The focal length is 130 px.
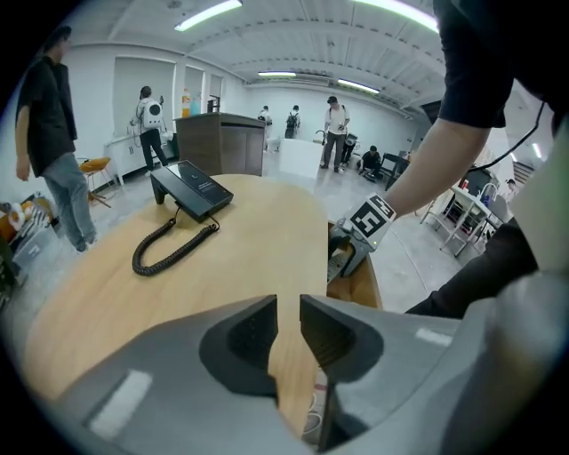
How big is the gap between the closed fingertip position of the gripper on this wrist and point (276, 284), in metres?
0.083

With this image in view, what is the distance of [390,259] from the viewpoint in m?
0.924

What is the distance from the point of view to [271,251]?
23.2 cm

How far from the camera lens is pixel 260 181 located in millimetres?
496

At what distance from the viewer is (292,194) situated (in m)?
0.442

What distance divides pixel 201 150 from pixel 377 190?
10.292 ft

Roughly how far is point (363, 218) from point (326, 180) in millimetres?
2351

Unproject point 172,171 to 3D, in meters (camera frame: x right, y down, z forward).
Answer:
(-0.287, -0.148, 0.262)

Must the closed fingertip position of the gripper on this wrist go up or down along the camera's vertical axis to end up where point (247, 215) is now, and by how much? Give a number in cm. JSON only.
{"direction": "up", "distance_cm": 8.6}

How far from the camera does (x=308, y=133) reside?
419.6 centimetres

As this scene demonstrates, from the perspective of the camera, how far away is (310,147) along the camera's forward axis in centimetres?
201.0

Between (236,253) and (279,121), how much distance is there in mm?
5588

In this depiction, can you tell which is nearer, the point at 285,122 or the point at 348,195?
the point at 348,195

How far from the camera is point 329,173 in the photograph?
113.30 inches

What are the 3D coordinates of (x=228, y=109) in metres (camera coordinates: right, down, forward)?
(-2.053, -4.314, 3.645)

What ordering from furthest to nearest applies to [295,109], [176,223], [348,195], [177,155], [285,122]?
1. [285,122]
2. [295,109]
3. [177,155]
4. [348,195]
5. [176,223]

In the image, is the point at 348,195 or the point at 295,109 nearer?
the point at 348,195

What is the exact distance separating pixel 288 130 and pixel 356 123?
2421 millimetres

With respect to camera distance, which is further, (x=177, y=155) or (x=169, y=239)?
(x=177, y=155)

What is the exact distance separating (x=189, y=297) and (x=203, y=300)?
0.020 metres

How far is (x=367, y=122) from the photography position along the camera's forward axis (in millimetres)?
3482

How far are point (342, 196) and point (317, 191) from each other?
36.9 cm

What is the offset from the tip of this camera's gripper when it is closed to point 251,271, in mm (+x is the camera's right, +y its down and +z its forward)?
(-61, 11, 85)

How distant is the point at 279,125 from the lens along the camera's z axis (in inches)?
166.02

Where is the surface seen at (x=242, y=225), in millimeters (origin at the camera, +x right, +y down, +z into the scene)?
(-93, -9, 277)

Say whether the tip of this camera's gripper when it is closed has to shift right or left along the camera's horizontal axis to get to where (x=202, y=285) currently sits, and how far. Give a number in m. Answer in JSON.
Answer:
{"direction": "left", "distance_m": 0.125}

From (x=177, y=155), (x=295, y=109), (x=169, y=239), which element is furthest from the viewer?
(x=295, y=109)
